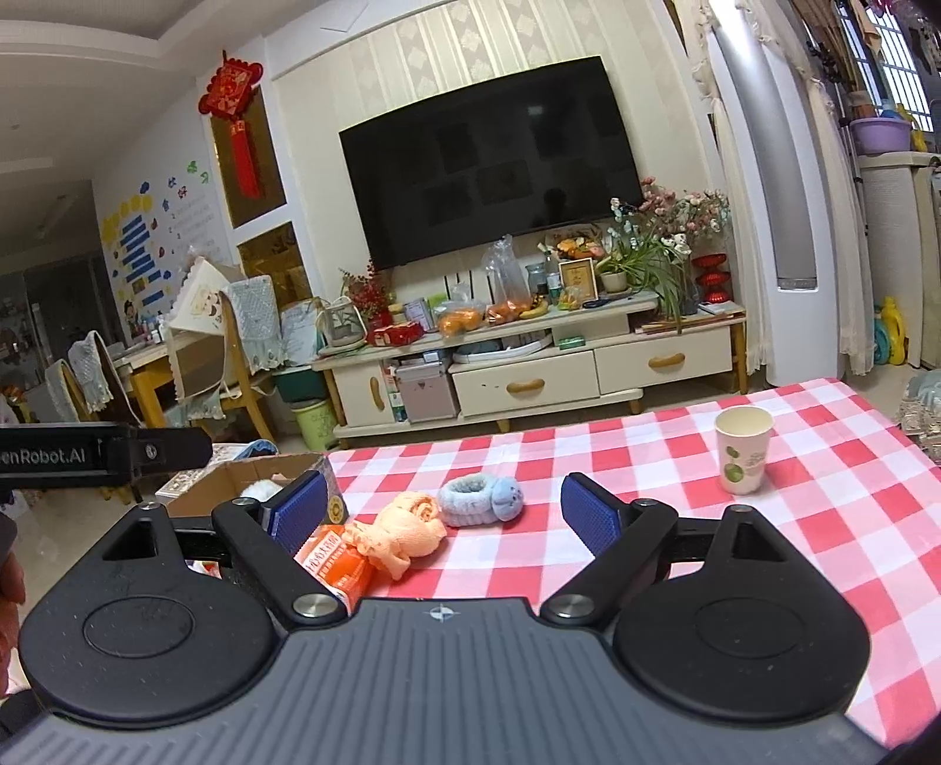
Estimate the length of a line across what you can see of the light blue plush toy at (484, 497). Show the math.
Real size ≈ 10.0 cm
Opposite edges: (439, 503), (521, 493)
Size in the image = √((521 − 439)² + (503 − 493)²) = 83 px
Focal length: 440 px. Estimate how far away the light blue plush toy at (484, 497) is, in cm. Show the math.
Depth = focal length × real size / size in the image = 440 × 10.0 / 83 = 53.0 cm
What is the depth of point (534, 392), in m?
1.606
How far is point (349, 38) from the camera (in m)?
1.587
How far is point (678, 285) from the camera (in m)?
1.469
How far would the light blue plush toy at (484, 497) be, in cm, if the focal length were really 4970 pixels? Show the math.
Depth = focal length × real size / size in the image = 4970 × 10.0 / 83 = 598.8 cm
